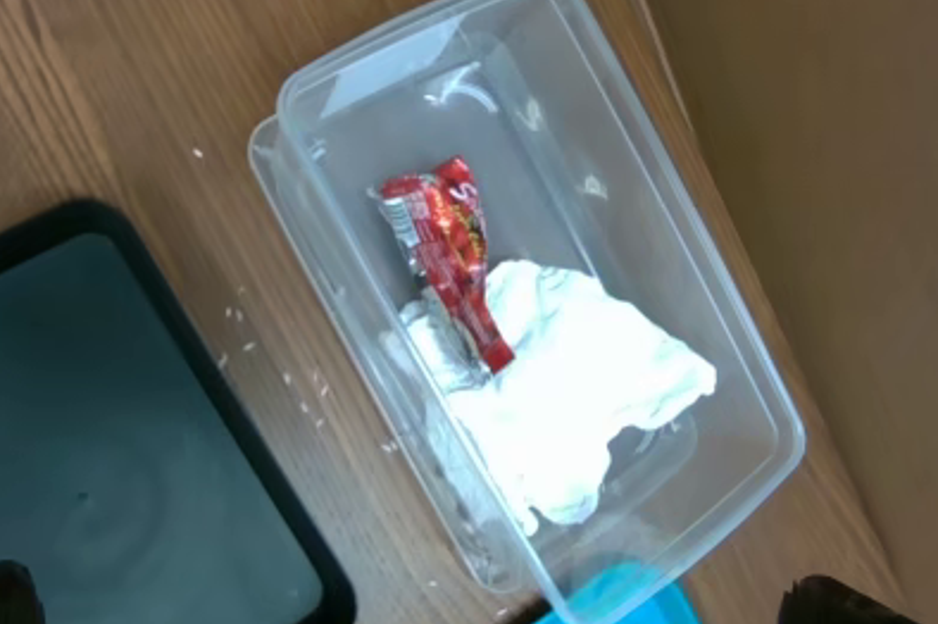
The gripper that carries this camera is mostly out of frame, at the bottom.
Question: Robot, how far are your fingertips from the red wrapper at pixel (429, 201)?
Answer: About 39.2 centimetres.

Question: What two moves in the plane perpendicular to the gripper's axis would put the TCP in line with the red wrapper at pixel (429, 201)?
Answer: Right 0.8 centimetres, down 6.4 centimetres.

